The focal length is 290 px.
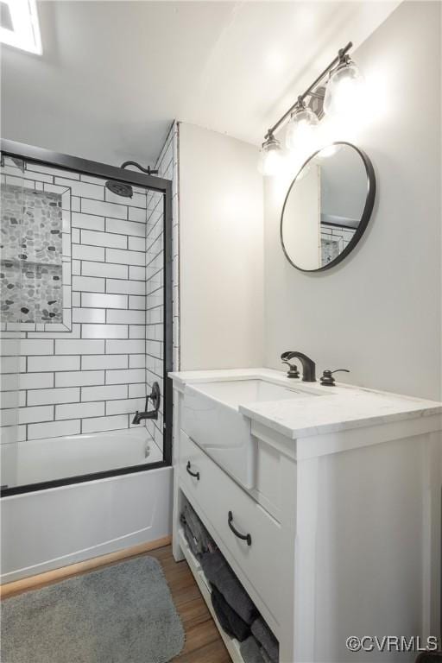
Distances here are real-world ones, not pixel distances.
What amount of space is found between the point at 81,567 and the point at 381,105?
7.57ft

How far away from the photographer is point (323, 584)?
2.03ft

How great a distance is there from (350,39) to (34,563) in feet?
8.40

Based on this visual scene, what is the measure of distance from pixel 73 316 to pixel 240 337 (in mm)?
1307

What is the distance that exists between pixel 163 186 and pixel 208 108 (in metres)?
0.45

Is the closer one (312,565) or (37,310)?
(312,565)

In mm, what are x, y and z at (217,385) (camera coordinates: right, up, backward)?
(-14, -253, -1355)

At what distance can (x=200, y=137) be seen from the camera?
1639 mm

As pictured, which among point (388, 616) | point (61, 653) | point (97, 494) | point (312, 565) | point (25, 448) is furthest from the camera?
point (25, 448)

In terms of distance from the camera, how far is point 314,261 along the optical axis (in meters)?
1.33

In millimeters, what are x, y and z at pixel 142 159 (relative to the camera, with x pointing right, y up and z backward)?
(-539, 1188, -1993)

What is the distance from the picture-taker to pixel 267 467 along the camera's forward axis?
70 cm

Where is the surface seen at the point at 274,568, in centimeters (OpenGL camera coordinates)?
(12, -55, -67)

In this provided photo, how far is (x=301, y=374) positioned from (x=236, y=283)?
0.65 metres

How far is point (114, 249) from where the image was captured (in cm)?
228

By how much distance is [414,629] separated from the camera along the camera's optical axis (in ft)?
2.55

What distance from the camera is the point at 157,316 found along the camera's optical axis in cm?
195

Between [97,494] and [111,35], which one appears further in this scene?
[97,494]

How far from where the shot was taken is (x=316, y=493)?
1.97 ft

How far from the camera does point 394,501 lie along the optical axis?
2.37ft

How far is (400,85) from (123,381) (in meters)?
2.26

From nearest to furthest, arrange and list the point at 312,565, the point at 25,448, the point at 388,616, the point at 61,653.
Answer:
the point at 312,565 → the point at 388,616 → the point at 61,653 → the point at 25,448

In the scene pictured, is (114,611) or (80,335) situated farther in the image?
(80,335)
